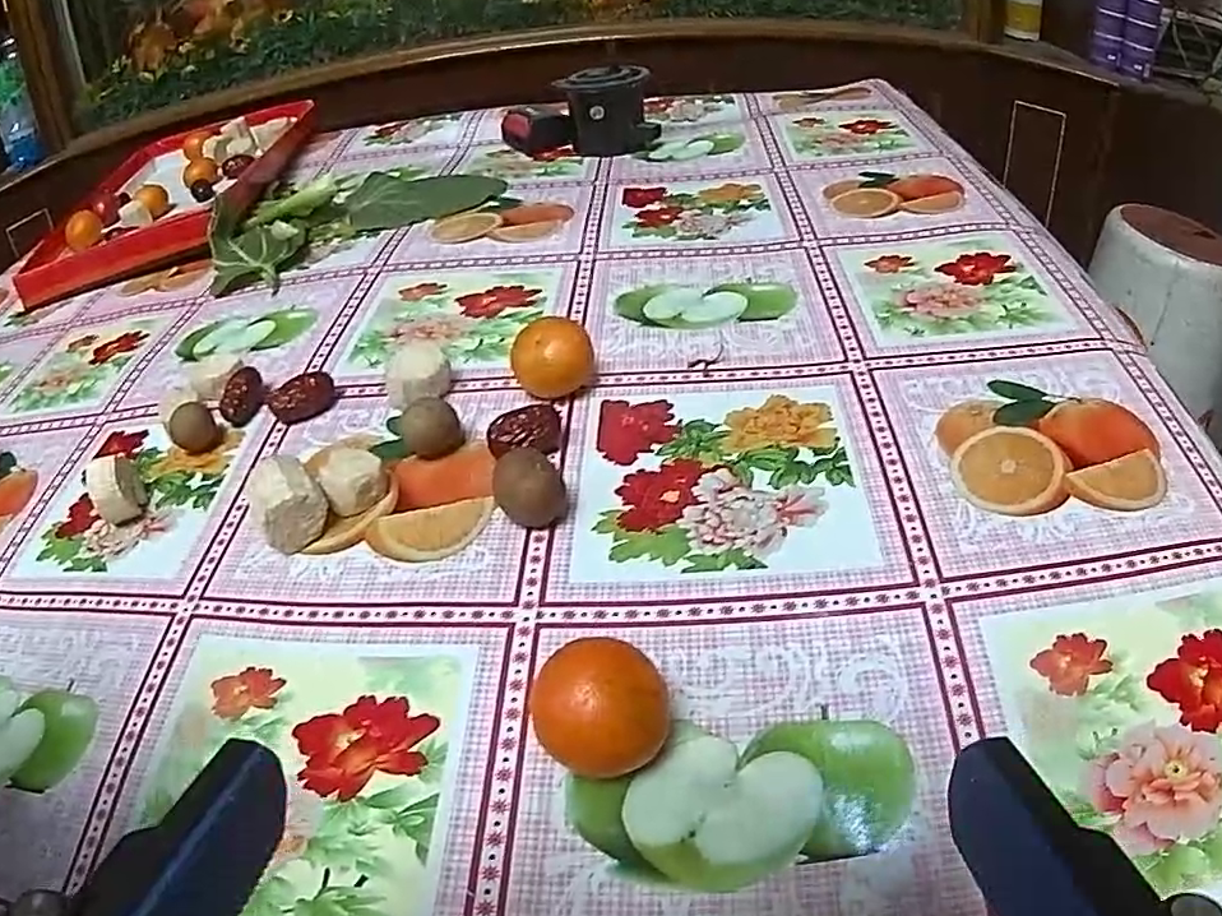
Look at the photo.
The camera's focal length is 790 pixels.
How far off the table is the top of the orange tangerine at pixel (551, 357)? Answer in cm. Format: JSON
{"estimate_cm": 2.5}
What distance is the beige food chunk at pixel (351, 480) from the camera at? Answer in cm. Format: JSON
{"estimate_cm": 26.2}
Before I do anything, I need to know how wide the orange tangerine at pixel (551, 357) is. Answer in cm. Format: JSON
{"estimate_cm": 3.2}
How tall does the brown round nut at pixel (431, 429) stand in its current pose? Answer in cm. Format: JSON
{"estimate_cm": 1.7}
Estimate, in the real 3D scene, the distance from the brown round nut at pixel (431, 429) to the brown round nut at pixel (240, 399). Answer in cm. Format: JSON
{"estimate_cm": 10.2}
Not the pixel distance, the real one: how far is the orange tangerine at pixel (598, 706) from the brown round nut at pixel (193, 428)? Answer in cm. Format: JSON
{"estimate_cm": 22.4}
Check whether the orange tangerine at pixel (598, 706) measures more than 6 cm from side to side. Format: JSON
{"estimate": false}
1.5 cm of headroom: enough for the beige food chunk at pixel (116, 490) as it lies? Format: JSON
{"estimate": false}
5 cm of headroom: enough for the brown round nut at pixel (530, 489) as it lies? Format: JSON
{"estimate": true}
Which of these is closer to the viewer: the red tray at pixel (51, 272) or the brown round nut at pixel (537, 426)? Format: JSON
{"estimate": "brown round nut"}
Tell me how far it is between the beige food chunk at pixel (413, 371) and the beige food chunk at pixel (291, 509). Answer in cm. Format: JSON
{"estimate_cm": 8.4}
